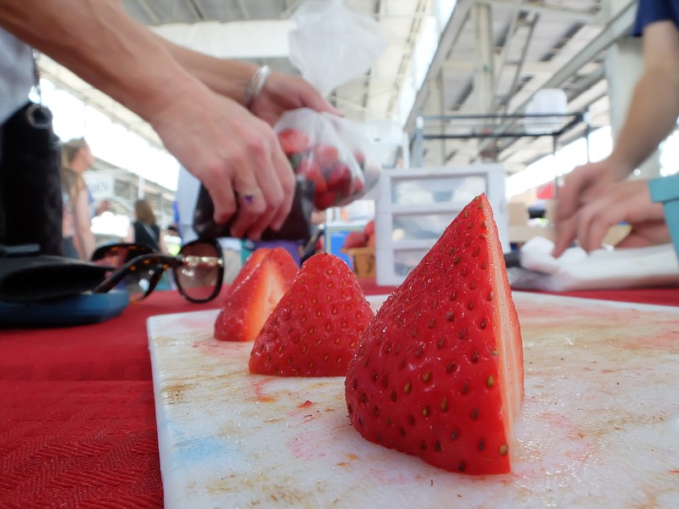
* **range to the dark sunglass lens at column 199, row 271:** 72.7 cm.
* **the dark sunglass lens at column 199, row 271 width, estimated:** 5.6 cm.
